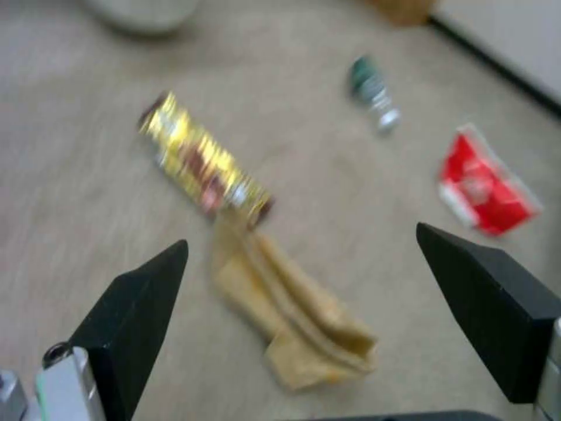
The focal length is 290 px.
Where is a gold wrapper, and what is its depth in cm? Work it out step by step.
Position in the image: (202, 160)
Opposite edges: (146, 109), (255, 223)
Apparent span = √((255 - 146)² + (223 - 109)²) = 158 px
Physical span ≈ 20.3 cm
Depth = focal length × physical span / apparent span = 290 × 20.3 / 158 = 37.3 cm
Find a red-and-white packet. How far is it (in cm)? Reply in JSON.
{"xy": [484, 190], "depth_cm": 51.7}
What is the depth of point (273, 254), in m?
0.298
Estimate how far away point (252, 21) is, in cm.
76.1
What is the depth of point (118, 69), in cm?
47.6
